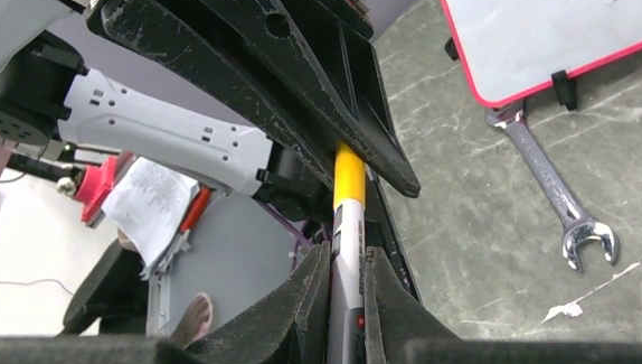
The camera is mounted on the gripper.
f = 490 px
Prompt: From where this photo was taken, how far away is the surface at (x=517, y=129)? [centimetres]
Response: 47.4

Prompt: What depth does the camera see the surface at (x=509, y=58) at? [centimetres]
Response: 46.5

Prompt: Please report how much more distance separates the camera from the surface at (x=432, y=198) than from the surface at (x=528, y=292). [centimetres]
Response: 12.8

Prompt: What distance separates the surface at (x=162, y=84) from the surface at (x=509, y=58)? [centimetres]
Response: 53.0

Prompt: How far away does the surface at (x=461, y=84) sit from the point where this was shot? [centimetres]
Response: 57.1

